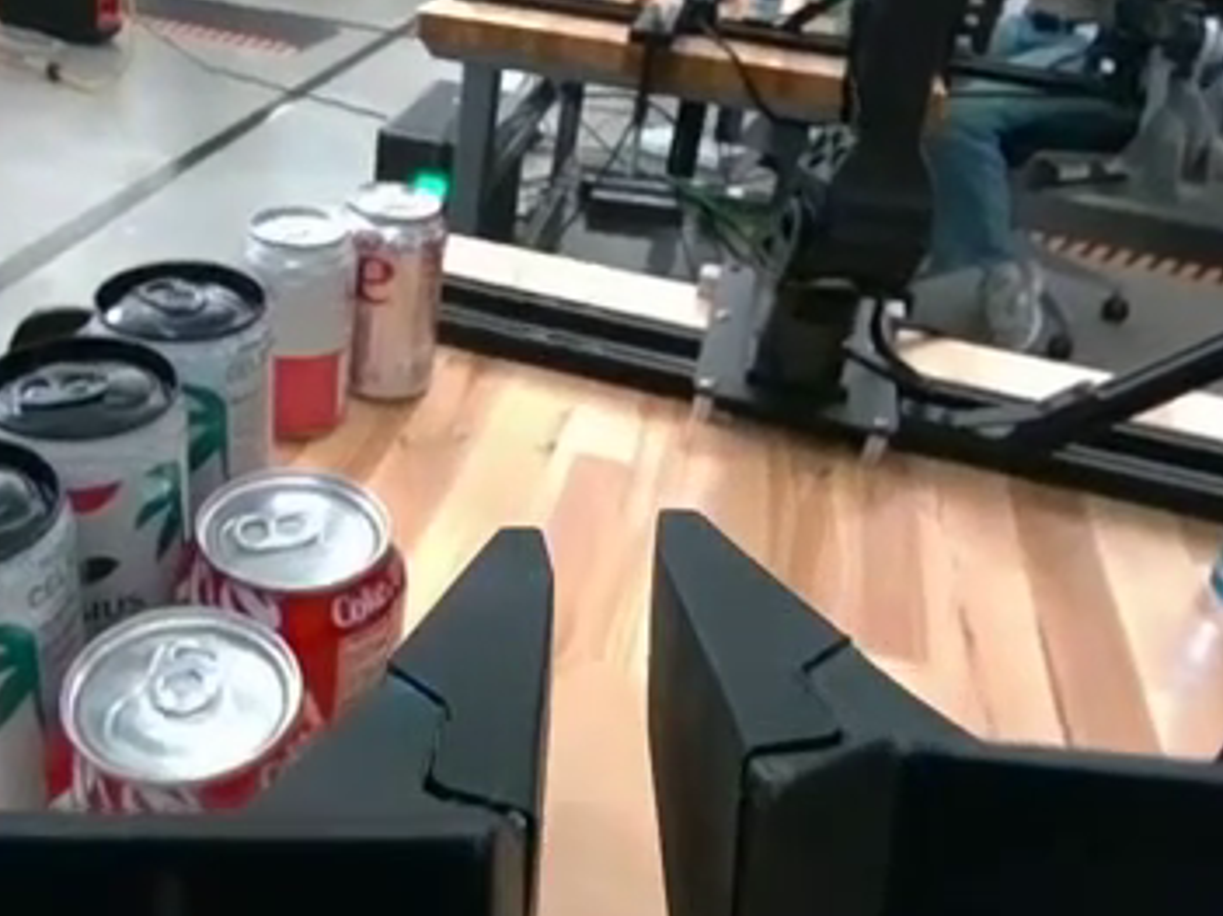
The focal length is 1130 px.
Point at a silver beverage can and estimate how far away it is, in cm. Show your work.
Position in the image: (398, 231)
Opposite edges: (398, 186), (398, 398)
Size in the image = 398 - 186 = 212 px
Physical size ≈ 13.0 cm
Distance from the camera = focal length · physical size / size in the image = 1130 · 13.0 / 212 = 69.3 cm
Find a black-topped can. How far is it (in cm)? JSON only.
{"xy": [182, 308], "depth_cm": 36.1}
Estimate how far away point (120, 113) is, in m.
3.83
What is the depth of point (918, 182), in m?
0.64
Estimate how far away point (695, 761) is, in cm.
8.8
